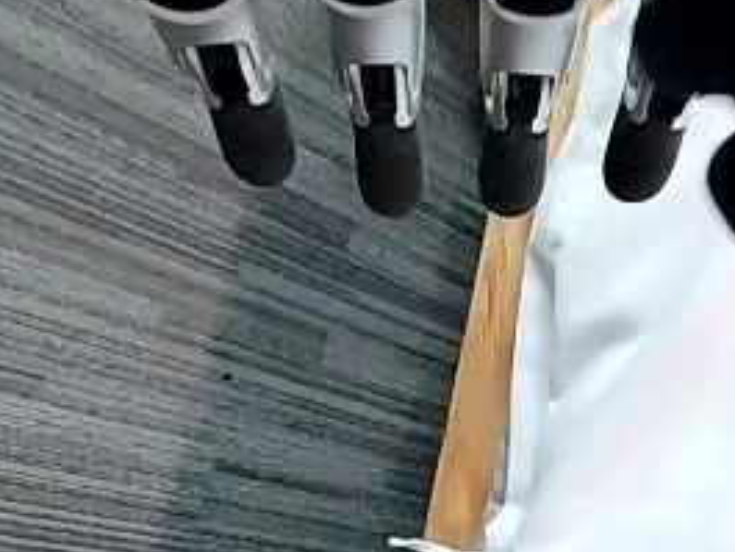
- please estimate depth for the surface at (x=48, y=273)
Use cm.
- around 67.9 centimeters
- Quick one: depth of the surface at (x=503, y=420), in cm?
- around 47.0 centimeters
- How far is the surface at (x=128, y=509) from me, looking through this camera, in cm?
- around 68.6 centimeters
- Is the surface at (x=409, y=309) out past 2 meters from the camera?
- nope
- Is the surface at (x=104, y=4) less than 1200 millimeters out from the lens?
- yep
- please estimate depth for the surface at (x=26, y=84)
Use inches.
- around 27.2 inches
